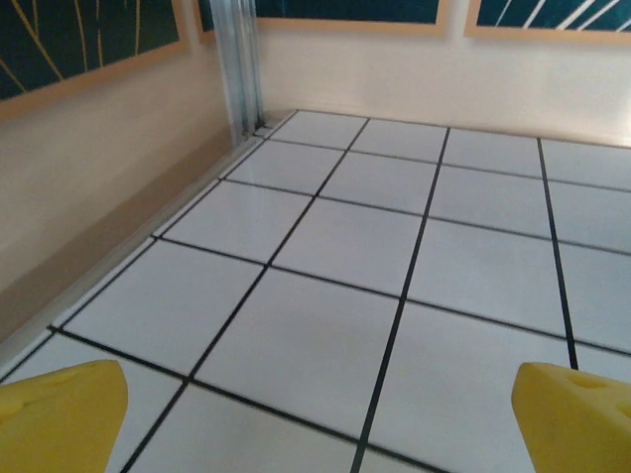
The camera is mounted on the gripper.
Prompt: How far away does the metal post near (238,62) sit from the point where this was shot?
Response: About 50.0 centimeters from the camera.

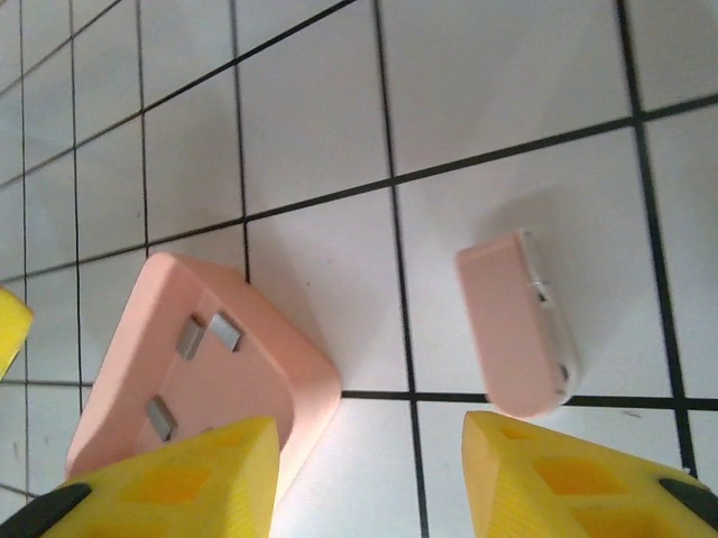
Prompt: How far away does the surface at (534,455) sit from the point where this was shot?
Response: About 7.0 centimeters from the camera.

